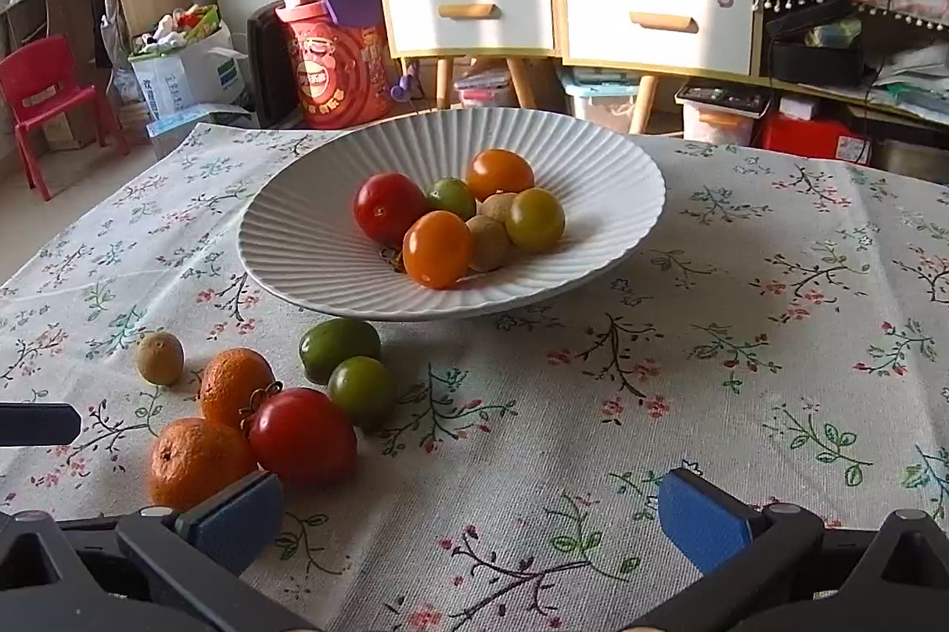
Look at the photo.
With y measured upward from the image's bottom edge, is the y of the green fruit at (342, 339) less than the y of the red tomato at (303, 437)? no
Where would you grab the white ribbed plate at (303, 246), its left or right side, to pull it out toward the nearest side edge of the image? left
